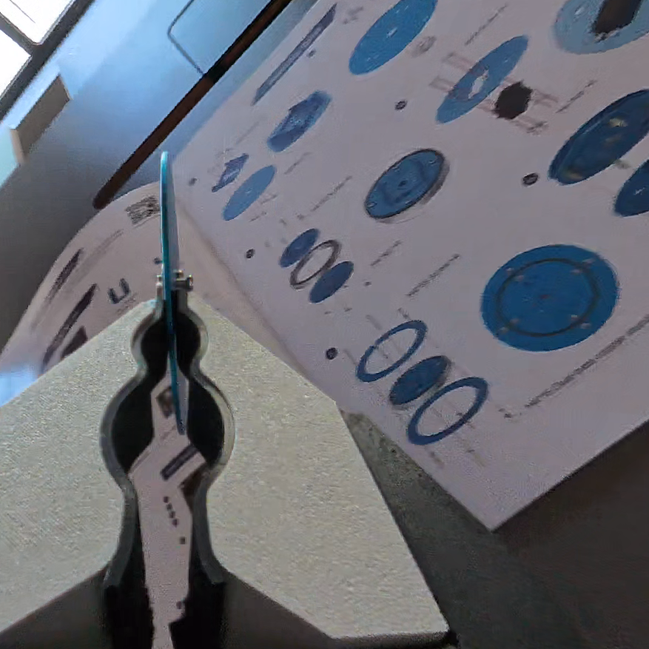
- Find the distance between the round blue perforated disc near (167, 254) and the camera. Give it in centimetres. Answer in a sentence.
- From the viewpoint of this photo, the round blue perforated disc near (167, 254) is 13.2 centimeters away.
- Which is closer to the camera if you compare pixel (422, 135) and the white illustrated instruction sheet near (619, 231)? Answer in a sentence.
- Of pixel (422, 135) and the white illustrated instruction sheet near (619, 231), nearest the camera position is the white illustrated instruction sheet near (619, 231).
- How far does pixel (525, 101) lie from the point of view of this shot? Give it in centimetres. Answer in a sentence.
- The image puts pixel (525, 101) at a depth of 26.7 centimeters.
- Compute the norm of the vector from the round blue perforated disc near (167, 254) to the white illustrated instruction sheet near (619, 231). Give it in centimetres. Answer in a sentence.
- The Euclidean distance from the round blue perforated disc near (167, 254) to the white illustrated instruction sheet near (619, 231) measures 15.8 centimeters.
